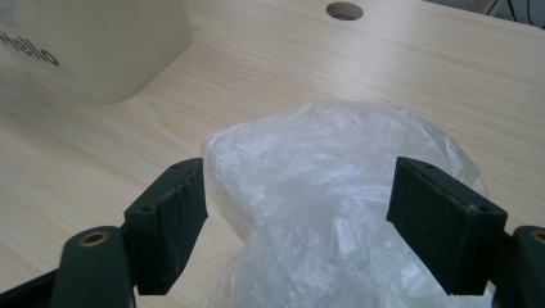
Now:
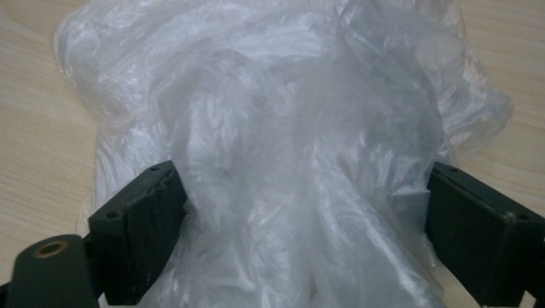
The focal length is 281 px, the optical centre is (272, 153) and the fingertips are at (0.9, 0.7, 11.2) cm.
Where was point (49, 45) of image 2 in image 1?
[199, 154]
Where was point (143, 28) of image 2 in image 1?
[271, 160]
